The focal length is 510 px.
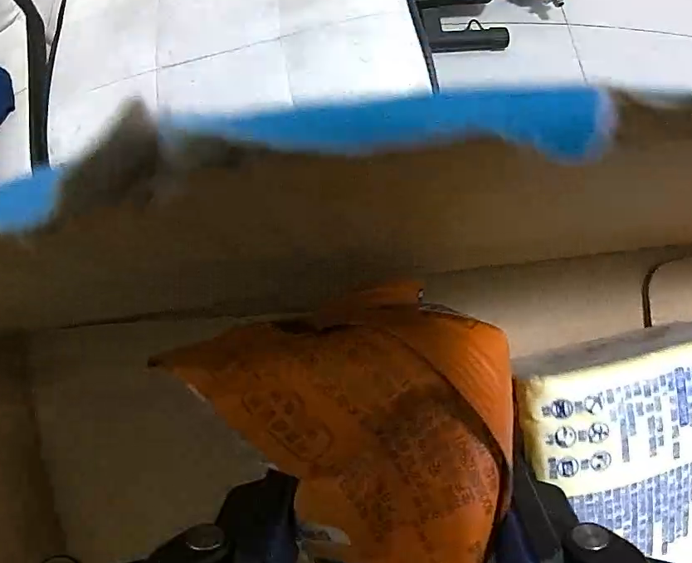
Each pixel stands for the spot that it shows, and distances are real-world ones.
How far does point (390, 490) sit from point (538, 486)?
0.03 meters

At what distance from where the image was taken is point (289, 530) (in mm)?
84

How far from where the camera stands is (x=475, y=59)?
3.211 ft

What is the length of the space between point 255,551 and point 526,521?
0.04 meters

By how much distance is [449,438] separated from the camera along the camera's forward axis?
80 millimetres

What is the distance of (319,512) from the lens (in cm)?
8.3

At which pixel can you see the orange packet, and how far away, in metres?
(386,454), 0.081 metres

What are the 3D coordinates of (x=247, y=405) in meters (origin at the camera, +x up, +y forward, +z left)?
(-0.021, 0.084, 0.017)

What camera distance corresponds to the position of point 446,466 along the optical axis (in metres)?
0.08

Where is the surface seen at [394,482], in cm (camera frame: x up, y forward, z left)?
(-3.4, 8.1, -0.8)

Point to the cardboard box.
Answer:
(302, 232)

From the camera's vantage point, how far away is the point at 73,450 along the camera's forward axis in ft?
0.49

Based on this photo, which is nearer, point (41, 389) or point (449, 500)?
point (449, 500)

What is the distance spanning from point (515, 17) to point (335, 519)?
47.18 inches

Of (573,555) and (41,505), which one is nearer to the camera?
(573,555)

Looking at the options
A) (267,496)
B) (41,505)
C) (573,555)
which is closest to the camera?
(573,555)

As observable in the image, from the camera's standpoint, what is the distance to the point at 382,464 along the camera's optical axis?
81 mm

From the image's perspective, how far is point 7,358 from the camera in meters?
0.14
